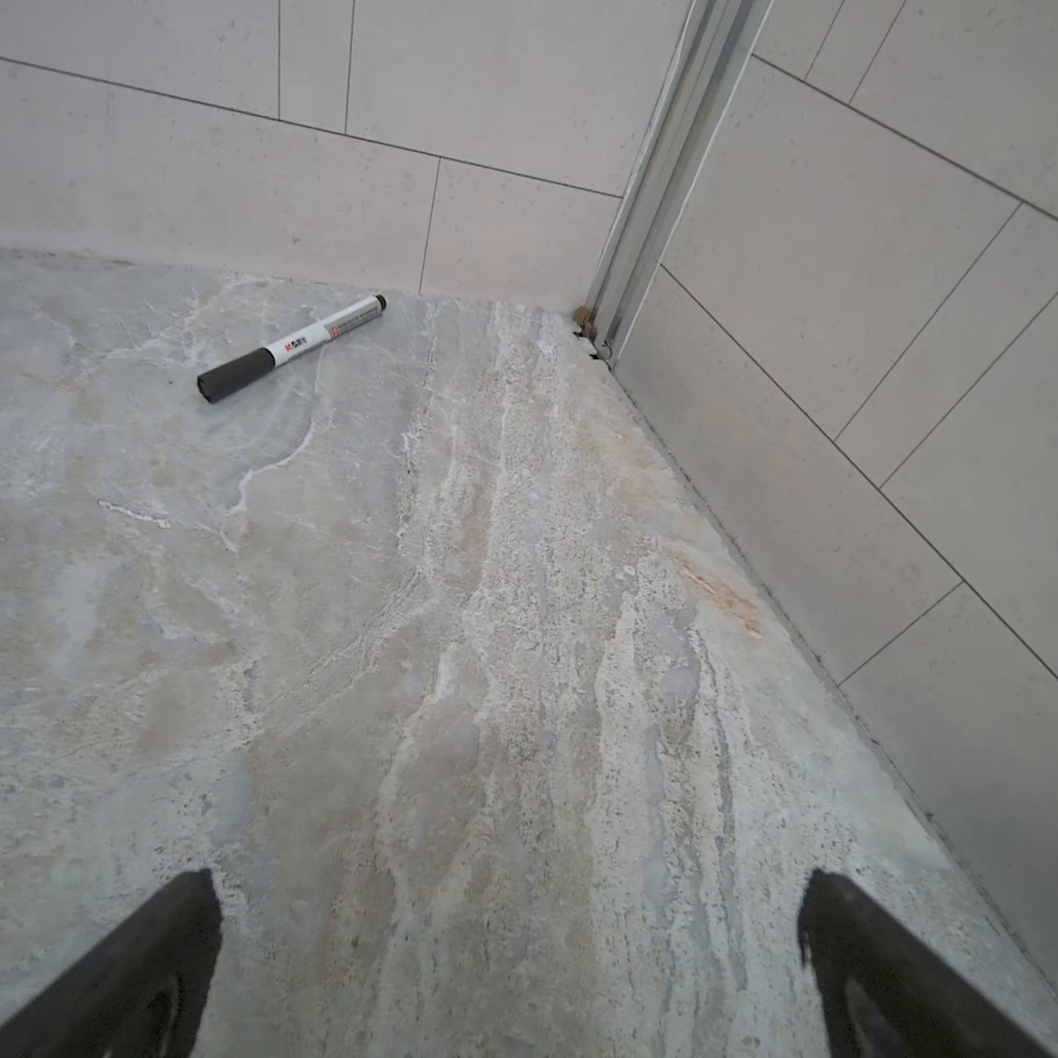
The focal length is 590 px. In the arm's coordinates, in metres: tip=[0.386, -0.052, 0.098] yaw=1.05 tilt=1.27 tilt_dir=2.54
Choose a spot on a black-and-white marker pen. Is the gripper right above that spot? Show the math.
Black-and-white marker pen: at (244, 368)
Going straight down, the gripper lands at: (422, 1006)
Gap right in the image ~ -0.114 m
Gap up in the image ~ 0.238 m
Image right, in the arm's axes = (cos(yaw), sin(yaw)) = (cos(1.05), sin(1.05)) = (0.498, 0.867)
Image up, in the arm's axes = (-sin(yaw), cos(yaw)) = (-0.867, 0.498)
Move = gap right * image right + gap up * image up = -0.114 * (0.498, 0.867) + 0.238 * (-0.867, 0.498) = (-0.263, 0.020) m
New position = tip + move = (0.386, -0.052) + (-0.263, 0.020) = (0.123, -0.032) m
Distance to move = sqrt((-0.263)**2 + 0.020**2) = 0.264 m
Lined up (within 0.02 m)? 0.264 >= 0.02, so no
